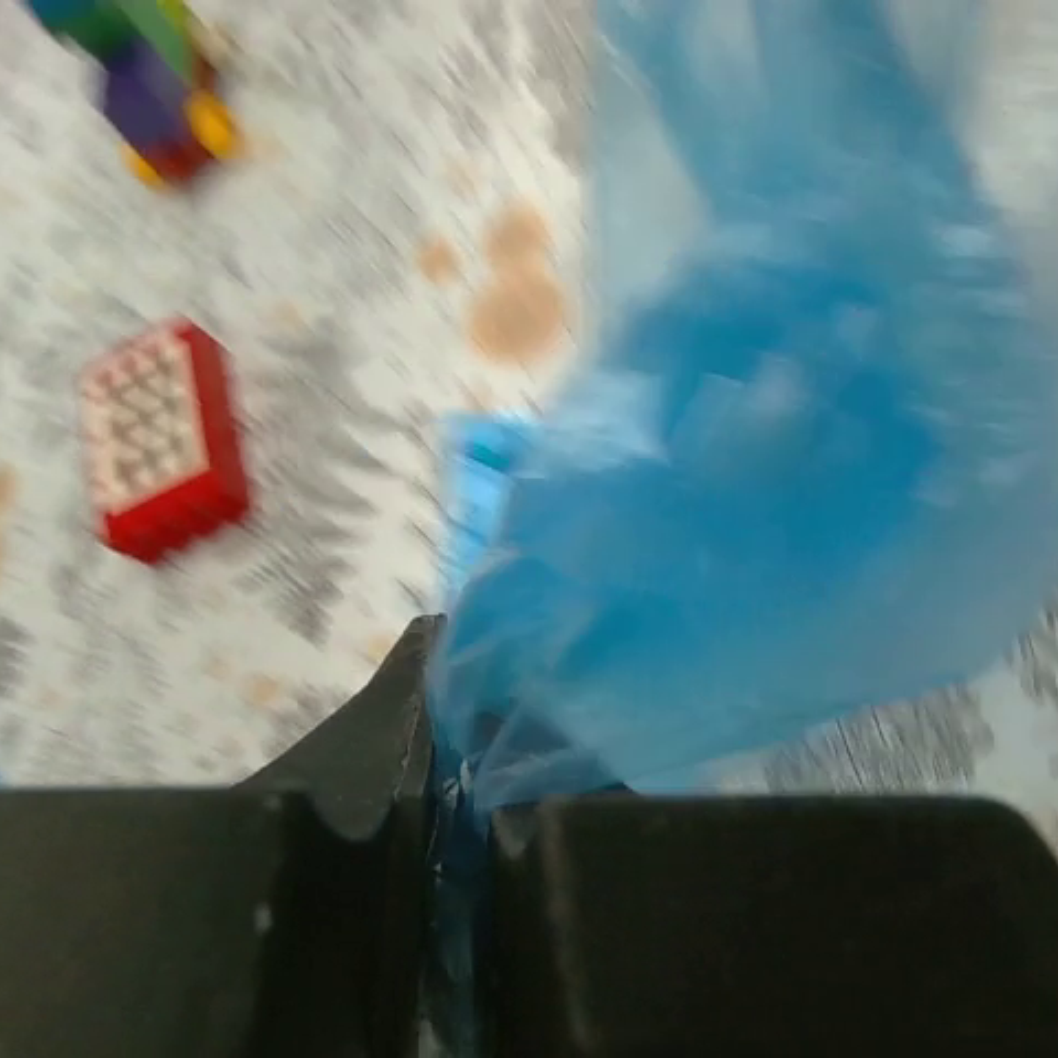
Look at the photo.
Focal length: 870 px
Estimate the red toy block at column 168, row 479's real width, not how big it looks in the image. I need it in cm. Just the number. 7.1
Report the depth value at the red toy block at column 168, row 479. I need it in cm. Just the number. 38.0
